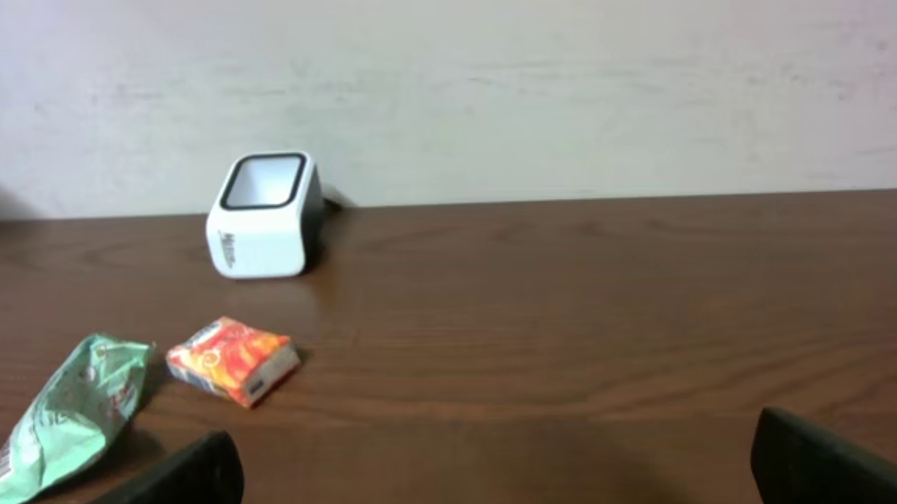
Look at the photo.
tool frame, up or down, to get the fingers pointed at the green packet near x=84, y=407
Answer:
Go down.
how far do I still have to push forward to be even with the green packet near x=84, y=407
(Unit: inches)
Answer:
About 6.4 inches.
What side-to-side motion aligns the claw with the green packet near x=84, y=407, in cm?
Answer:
I'd say 23.3 centimetres to the left.
